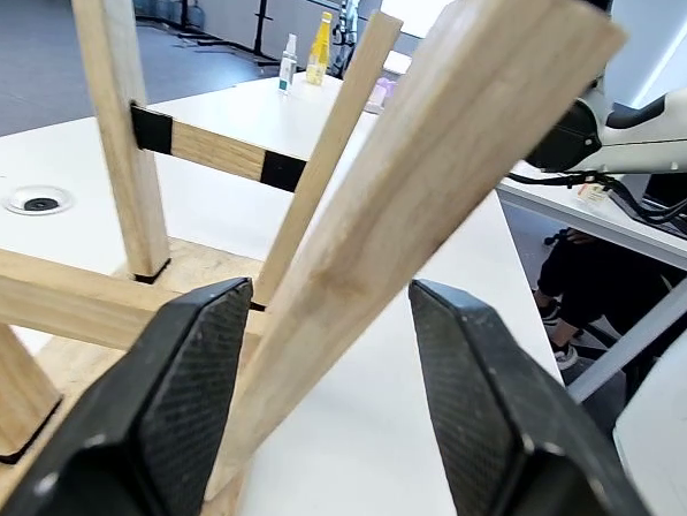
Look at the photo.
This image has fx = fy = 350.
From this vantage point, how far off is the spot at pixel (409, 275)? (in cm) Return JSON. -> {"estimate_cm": 8.1}
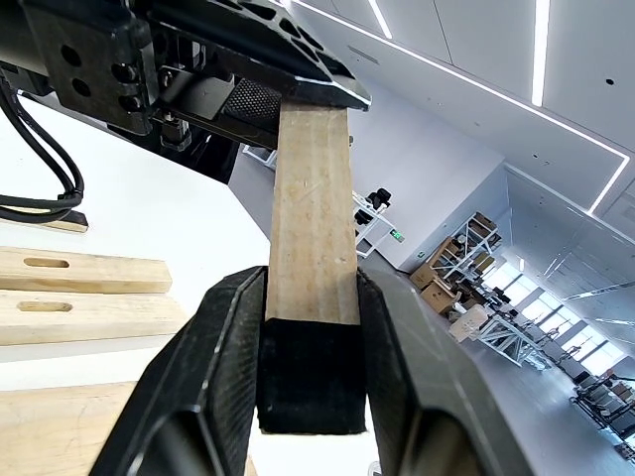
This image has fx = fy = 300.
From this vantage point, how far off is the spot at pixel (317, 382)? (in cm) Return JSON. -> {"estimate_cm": 8.1}
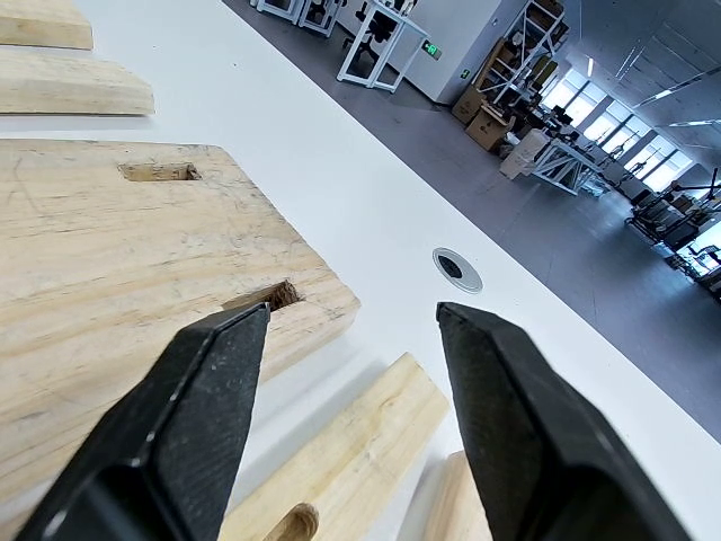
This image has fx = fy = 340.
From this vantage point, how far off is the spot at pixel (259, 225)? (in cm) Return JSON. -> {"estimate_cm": 18.5}
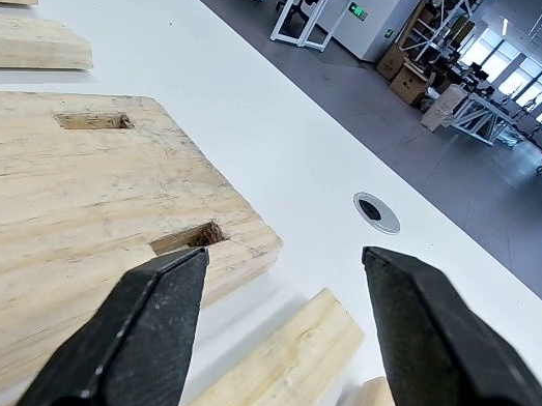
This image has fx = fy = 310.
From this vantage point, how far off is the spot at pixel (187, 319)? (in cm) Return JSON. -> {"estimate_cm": 8.6}
